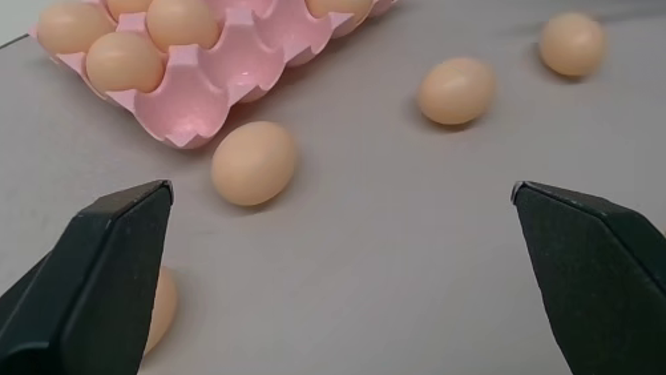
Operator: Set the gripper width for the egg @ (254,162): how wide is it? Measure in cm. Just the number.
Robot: 4.2
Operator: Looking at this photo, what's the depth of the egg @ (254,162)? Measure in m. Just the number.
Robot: 0.243
